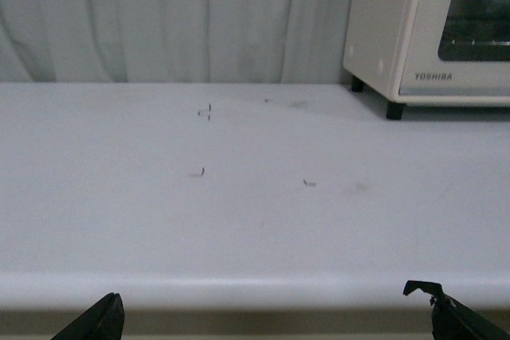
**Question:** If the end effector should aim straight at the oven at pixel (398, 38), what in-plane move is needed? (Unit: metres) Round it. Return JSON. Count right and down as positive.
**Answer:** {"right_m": 0.18, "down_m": -0.03}

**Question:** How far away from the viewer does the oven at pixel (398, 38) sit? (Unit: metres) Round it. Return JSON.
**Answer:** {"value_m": 0.42}

